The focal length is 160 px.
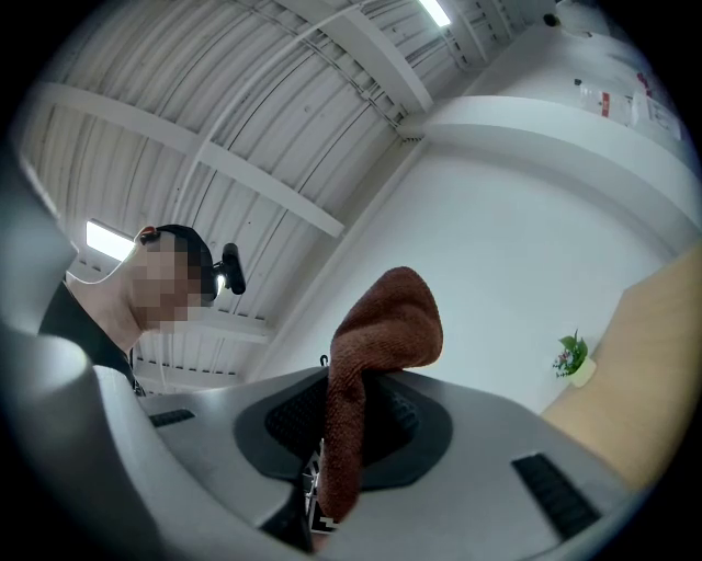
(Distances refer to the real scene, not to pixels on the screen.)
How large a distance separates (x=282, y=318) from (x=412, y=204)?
6.371ft

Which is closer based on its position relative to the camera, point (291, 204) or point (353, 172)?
point (291, 204)

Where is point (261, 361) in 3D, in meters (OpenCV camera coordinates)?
(-1.300, 1.189, 2.110)

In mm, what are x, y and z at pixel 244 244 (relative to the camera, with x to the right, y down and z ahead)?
(-1109, -371, 1531)

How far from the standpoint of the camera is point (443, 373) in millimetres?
811

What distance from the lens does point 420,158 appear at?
1.35 m

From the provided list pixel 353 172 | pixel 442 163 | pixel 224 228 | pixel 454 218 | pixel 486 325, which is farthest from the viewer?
pixel 353 172

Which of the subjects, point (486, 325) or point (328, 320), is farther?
point (328, 320)

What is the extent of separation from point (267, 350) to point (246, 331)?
40.0 centimetres

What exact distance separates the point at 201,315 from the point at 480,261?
2787 millimetres

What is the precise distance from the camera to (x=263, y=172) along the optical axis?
1.02 meters

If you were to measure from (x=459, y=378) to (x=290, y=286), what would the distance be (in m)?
1.93

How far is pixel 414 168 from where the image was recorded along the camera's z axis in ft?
4.50

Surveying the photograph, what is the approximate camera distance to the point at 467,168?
999 millimetres

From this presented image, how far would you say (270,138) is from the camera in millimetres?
1091

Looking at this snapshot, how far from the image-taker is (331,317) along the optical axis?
1.57 m

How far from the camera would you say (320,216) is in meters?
1.43
